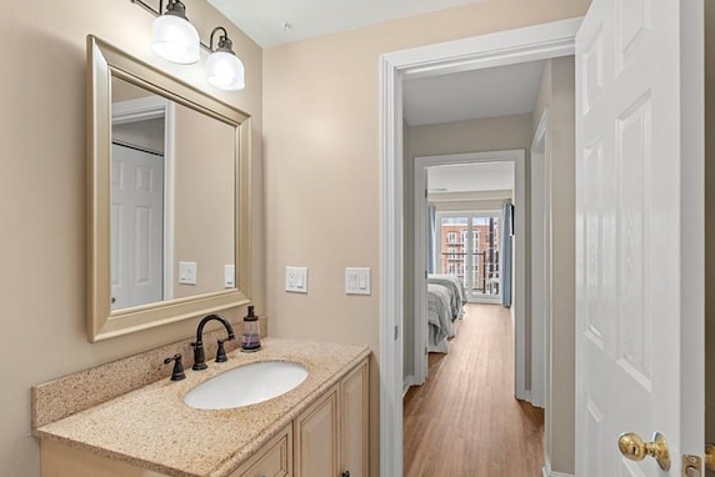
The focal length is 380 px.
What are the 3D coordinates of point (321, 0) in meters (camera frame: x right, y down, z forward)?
(-0.14, -0.96, 1.56)

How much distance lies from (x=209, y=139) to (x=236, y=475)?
49.7 inches

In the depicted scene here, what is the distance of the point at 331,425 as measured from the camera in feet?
4.21

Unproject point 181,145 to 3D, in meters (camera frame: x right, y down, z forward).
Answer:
(-0.67, -0.36, 1.47)

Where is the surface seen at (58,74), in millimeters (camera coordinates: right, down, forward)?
(-819, -448, 1063)

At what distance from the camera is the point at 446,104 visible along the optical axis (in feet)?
9.79

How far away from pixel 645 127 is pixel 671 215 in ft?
0.83

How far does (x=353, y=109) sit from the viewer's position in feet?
5.66

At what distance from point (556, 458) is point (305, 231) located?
1856 mm

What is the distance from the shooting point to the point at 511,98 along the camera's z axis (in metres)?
2.85

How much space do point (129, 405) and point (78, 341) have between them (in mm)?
235

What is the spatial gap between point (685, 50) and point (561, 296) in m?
1.58

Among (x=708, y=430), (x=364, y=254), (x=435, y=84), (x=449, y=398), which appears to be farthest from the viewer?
(x=449, y=398)

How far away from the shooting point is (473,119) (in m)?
3.33

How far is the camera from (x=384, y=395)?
1.65 meters

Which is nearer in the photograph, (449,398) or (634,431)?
(634,431)

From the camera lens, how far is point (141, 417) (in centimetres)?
101

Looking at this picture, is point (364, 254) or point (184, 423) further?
point (364, 254)

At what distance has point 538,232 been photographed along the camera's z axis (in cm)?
303

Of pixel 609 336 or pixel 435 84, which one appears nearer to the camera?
pixel 609 336

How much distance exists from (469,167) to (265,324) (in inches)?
169

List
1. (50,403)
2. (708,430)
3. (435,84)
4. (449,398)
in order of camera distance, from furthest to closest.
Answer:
(449,398) → (435,84) → (50,403) → (708,430)

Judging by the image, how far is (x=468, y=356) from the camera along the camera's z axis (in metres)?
4.44
